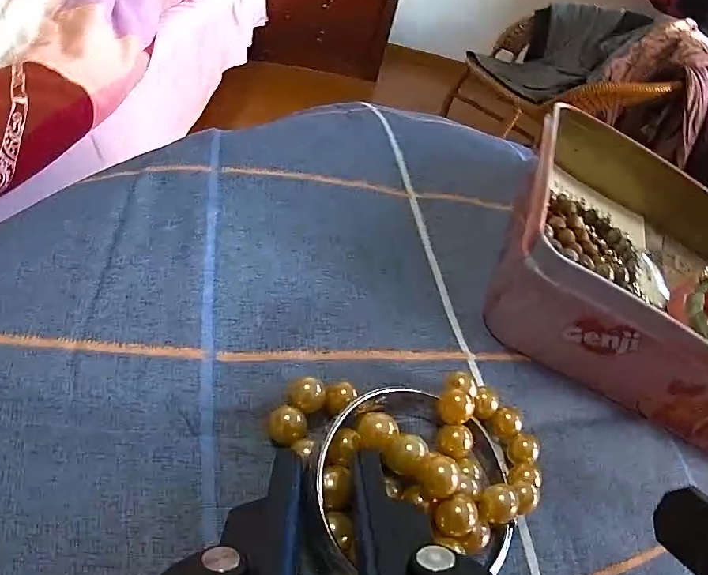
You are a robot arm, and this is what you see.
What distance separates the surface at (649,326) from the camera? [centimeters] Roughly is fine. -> 15
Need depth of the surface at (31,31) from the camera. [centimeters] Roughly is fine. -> 47
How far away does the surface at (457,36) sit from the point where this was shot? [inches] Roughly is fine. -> 85
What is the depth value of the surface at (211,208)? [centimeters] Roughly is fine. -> 18
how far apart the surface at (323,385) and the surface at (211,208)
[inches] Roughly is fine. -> 3
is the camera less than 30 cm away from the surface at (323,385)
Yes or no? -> Yes.
